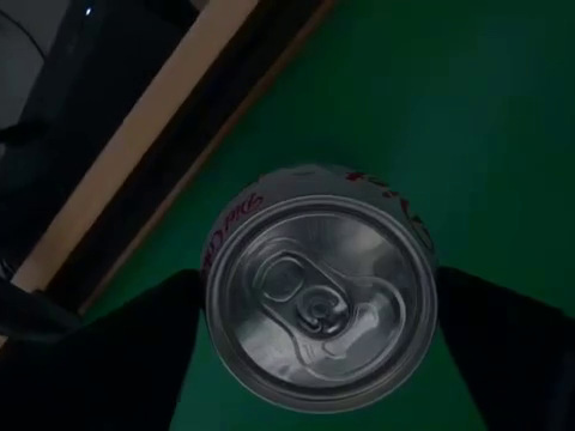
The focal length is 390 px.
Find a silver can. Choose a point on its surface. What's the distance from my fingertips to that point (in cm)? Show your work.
Where the fingertips would meet: pixel (315, 287), depth: about 11.0 cm
Silver can: pixel (318, 255), depth: about 10.0 cm
Forward = object depth - fingertip depth = 10.0 - 11.0 = -1.0 cm
Right of the fingertips: about 0.0 cm
Down from the fingertips: about -1.0 cm
Distance = sqrt(forward^2 + right^2 + down^2) = sqrt((-1.0)^2 + 0.0^2 + (-1.0)^2) = 1.4 cm
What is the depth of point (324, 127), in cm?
18.2
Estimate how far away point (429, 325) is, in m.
0.10
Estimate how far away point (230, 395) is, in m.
0.23
